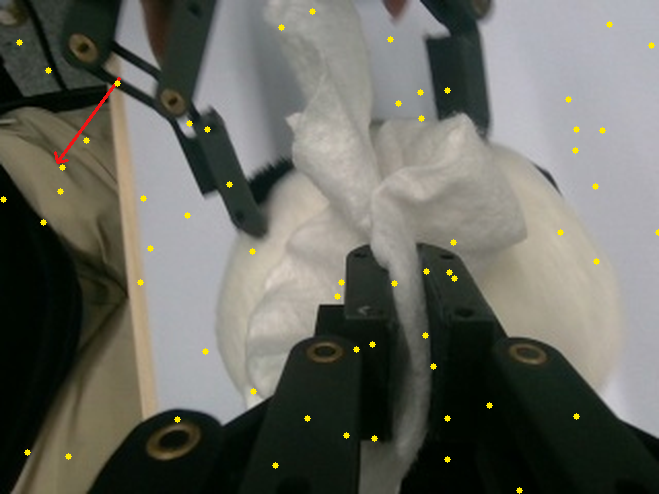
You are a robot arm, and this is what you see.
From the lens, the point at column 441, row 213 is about ten centimetres away.
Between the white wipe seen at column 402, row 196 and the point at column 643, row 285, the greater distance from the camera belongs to the point at column 643, row 285.
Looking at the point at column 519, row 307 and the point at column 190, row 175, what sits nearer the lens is the point at column 519, row 307.
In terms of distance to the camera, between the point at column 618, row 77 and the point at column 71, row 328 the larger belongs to the point at column 71, row 328.
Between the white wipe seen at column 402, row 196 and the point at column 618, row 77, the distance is twenty-five centimetres.
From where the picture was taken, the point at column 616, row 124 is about twenty-five centimetres away.
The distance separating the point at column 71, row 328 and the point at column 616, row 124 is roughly thirty-nine centimetres.
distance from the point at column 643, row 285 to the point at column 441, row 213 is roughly nineteen centimetres
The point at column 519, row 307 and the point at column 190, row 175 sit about nineteen centimetres from each other.
